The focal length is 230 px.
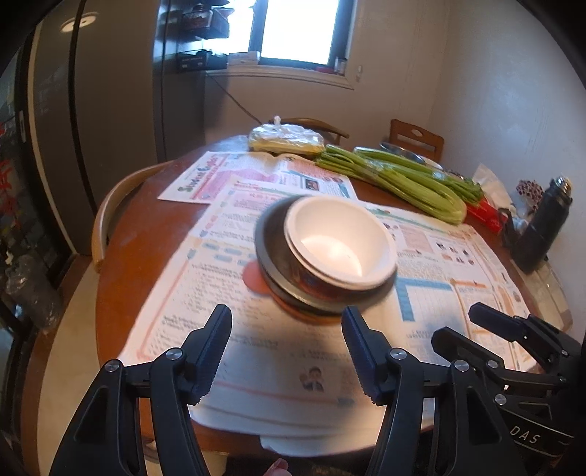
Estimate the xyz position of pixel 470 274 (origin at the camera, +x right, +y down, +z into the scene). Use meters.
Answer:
(0.328, 0.043, 0.311)

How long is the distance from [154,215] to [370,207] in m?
0.39

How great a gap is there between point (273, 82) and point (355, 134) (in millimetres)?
640

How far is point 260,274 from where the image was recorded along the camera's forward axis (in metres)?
0.23

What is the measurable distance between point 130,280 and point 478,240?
0.69 meters

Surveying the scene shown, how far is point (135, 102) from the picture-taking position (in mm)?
562

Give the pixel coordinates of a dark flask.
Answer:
(546, 223)

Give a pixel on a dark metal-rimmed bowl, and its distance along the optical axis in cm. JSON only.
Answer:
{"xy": [278, 256], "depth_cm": 18.8}

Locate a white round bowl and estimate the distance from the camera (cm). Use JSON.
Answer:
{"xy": [341, 242], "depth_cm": 25.0}

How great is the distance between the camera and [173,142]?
84.8cm

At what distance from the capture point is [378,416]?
152mm

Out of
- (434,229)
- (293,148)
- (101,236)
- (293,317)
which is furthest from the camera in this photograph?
(293,148)

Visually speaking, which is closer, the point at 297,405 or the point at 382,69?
the point at 297,405

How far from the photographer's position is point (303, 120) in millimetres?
1229

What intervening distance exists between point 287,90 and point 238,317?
139.3cm

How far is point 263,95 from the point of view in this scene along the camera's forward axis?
3.758ft

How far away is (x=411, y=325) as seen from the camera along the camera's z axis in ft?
0.75

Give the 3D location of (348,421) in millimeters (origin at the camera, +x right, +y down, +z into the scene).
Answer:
(51, 147, 148)

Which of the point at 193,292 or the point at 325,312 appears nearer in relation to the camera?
the point at 325,312

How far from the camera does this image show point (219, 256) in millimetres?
272
